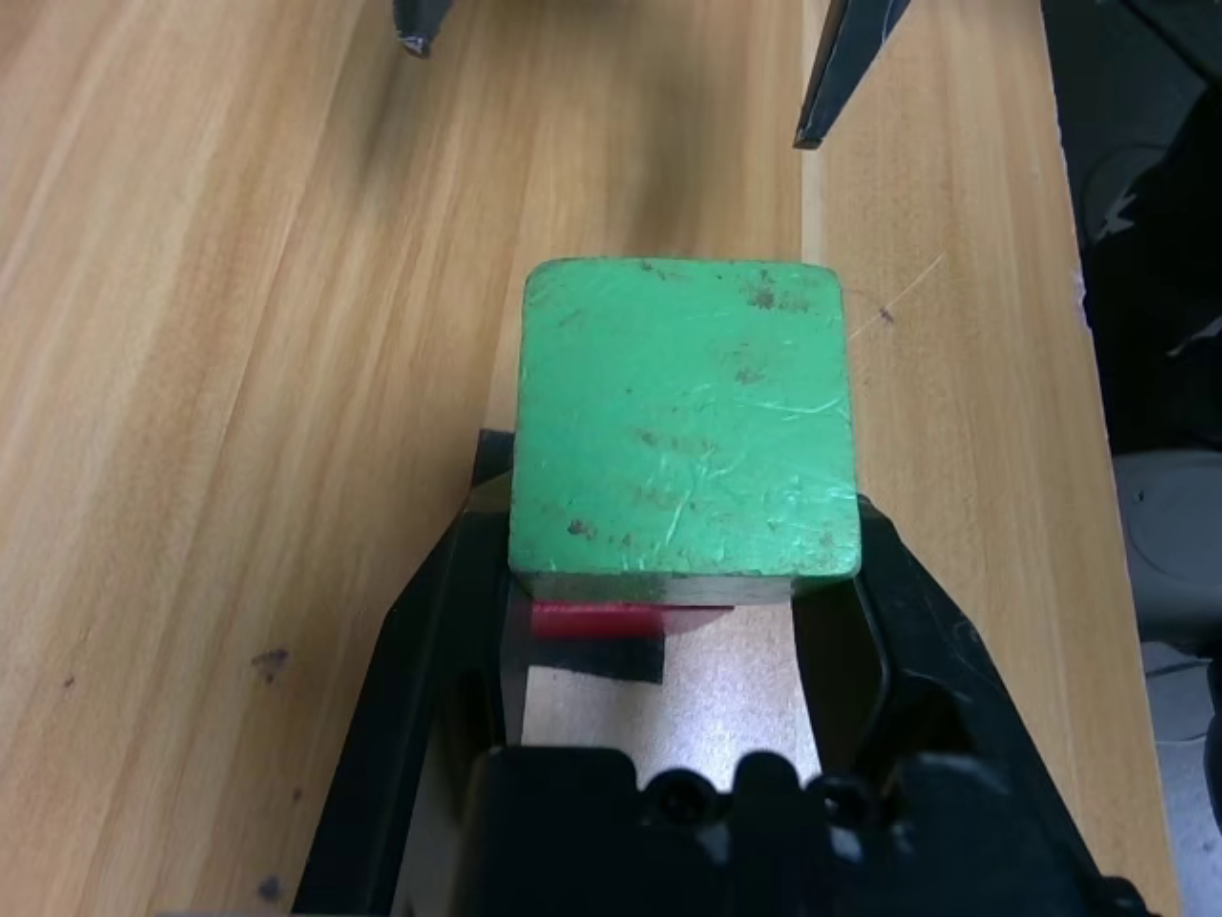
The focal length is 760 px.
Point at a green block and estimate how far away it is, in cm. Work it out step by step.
Pixel: (684, 476)
Edge pixels: (520, 428), (851, 435)
Apparent span = √((851 - 520)² + (435 - 428)²) = 331 px
Physical span ≈ 4.0 cm
Depth = focal length · physical span / apparent span = 760 · 4.0 / 331 = 9.2 cm
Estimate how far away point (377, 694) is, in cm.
7.9
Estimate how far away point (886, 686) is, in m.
0.080
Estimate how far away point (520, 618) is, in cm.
9.7
